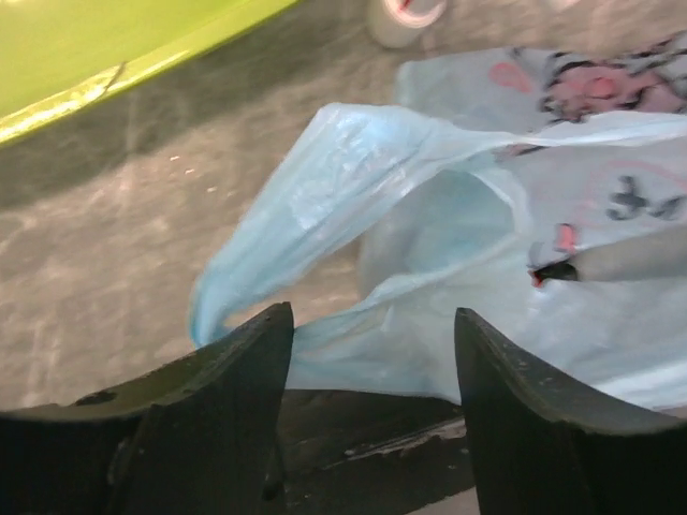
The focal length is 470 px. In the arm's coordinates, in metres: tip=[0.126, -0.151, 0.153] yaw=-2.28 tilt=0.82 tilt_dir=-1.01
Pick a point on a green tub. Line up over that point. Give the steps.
Green tub: pixel (37, 56)
Where the gripper would land: (311, 262)
Gap right in the image ~ -0.140 m
Gap up in the image ~ 0.112 m
Image right, in the arm's axes = (cos(yaw), sin(yaw)) = (cos(-2.28), sin(-2.28)) = (-0.651, -0.759)
Image up, in the arm's axes = (-sin(yaw), cos(yaw)) = (0.759, -0.651)
Move = gap right * image right + gap up * image up = -0.140 * (-0.651, -0.759) + 0.112 * (0.759, -0.651) = (0.176, 0.033) m
Goal = tip + move = (0.126, -0.151) + (0.176, 0.033) = (0.302, -0.118) m
Length of the move = sqrt(0.176**2 + 0.033**2) = 0.179 m
Lined up to begin with (within 0.02 m)? 0.179 >= 0.02, so no
